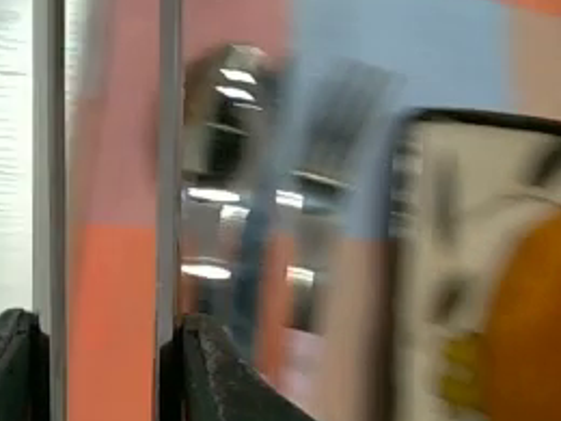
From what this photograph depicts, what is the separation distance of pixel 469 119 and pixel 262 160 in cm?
8.7

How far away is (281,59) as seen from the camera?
1.052 ft

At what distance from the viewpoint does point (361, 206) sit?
1.091 ft

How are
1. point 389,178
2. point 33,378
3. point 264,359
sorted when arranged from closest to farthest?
point 33,378
point 264,359
point 389,178

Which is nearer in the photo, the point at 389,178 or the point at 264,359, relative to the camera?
the point at 264,359

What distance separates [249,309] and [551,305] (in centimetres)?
11.1

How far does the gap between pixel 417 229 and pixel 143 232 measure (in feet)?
0.351

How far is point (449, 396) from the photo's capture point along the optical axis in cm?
34.2

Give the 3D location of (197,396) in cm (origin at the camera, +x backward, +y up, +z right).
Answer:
(-10.5, -2.3, -1.0)

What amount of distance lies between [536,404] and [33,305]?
0.604 ft

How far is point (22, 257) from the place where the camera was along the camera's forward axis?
0.897ft

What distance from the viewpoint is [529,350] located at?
1.075 feet

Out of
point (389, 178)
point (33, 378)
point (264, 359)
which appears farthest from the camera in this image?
point (389, 178)

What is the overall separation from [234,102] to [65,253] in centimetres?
7.6

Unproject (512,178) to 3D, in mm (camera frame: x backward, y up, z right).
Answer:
(-359, 13, 91)

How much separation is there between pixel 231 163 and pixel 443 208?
0.093 metres

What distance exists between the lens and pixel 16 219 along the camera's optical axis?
0.273 meters

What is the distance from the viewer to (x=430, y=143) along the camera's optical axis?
336 mm

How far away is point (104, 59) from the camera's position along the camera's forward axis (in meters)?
0.281

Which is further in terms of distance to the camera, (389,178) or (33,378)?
(389,178)

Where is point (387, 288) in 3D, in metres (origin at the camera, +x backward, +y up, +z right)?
(-0.335, -0.030, 0.040)

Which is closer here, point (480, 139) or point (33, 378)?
point (33, 378)

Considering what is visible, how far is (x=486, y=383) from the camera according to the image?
1.144 ft
